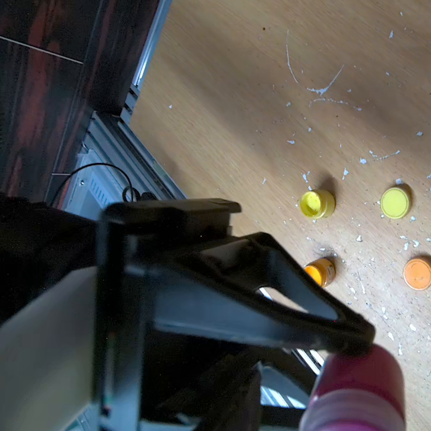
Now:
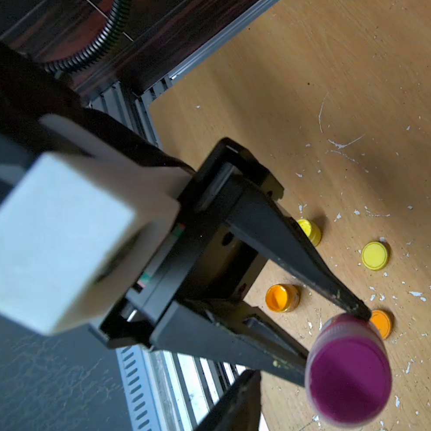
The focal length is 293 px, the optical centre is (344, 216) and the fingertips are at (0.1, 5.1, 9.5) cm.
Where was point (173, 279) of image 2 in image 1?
[130, 395]
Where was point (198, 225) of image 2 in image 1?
[127, 332]
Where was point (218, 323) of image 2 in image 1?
[195, 424]
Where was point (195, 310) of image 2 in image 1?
[165, 420]
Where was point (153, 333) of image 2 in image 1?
out of view
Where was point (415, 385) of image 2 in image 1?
out of view
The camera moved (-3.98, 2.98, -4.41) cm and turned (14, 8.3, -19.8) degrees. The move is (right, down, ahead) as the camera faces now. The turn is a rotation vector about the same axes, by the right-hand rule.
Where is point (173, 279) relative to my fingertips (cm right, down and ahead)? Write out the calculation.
Same point in image 1: (130, 395)
Lens distortion: small
Corrected for the turn = (130, 395) rotated by (-14, -8.3, 19.8) degrees = (-80, 422)
Parallax in x = -80 - 173 = -253 px
Pixels from centre = -80 - 344 = -424 px
Depth = (focal length × move right - pixels from centre × move ahead) / parallax = (293 × (-3.98) - (-424) × (-4.41)) / (-253) = (-1166.14 - 1869.84) / (-253) = -3035.98 / (-253) = 12.0 cm
Right of the camera ≈ -7.0 cm
Down from the camera ≈ 2.4 cm
Offset = (right, down, depth) - fingertips = (-7.0, 2.4, 12.0) - (0.1, 5.1, 9.5) = (-7.1, -2.7, 2.5) cm
Between the fingers? no
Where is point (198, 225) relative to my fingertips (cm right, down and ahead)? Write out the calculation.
Same point in image 1: (127, 332)
Lens distortion: small
Corrected for the turn = (127, 332) rotated by (-14, -8.3, 19.8) degrees = (-28, 333)
Parallax in x = -28 - 198 = -226 px
Pixels from centre = -28 - 344 = -372 px
Depth = (focal length × move right - pixels from centre × move ahead) / parallax = (293 × (-3.98) - (-372) × (-4.41)) / (-226) = (-1166.14 - 1640.52) / (-226) = -2806.66 / (-226) = 12.4 cm
Right of the camera = (x - centre x) × depth / focal length = (198 - 344) × 12.4 / 293 = -6.2 cm
Down from the camera = (y - centre y) × depth / focal length = (225 - 216) × 12.4 / 293 = 0.4 cm
Offset = (right, down, depth) - fingertips = (-6.2, 0.4, 12.4) - (0.1, 5.1, 9.5) = (-6.3, -4.7, 2.9) cm
Between the fingers? no
